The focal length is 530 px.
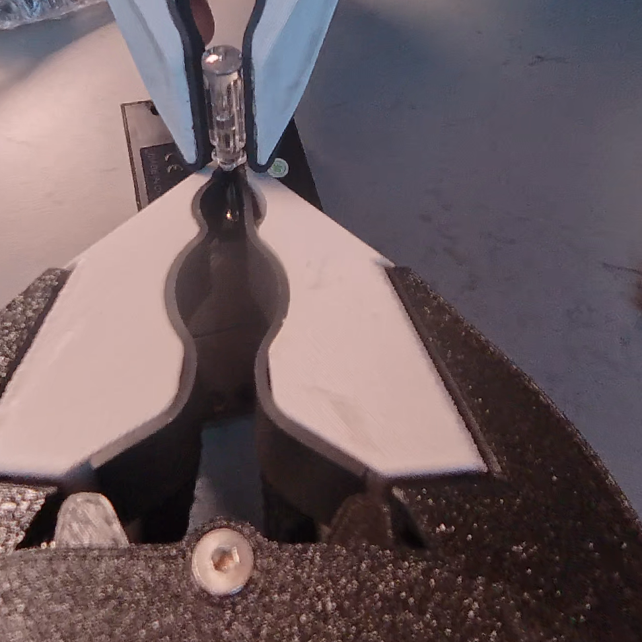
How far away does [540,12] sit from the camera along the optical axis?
0.237 metres

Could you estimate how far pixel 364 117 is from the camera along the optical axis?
20.4 cm

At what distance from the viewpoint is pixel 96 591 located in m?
0.053

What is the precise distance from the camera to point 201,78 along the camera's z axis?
0.106m

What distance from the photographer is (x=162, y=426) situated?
0.070 m

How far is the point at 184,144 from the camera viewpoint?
111mm

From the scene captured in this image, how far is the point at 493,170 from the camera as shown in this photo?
0.209 metres

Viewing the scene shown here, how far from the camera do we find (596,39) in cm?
23.8

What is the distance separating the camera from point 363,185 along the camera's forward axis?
0.643 feet
